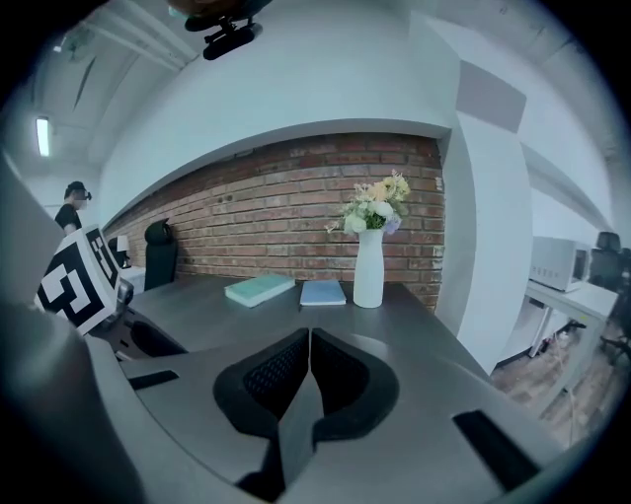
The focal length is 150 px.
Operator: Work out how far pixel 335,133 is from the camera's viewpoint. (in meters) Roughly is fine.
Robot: About 0.59 m.
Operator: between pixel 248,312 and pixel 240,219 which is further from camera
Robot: Pixel 240,219.
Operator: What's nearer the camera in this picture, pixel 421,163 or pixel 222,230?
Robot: Pixel 421,163.
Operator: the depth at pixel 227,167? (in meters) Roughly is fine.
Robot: About 0.70 m.
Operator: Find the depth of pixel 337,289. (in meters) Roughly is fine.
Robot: About 0.55 m.
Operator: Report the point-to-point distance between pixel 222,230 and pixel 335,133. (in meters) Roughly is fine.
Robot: About 0.76 m.
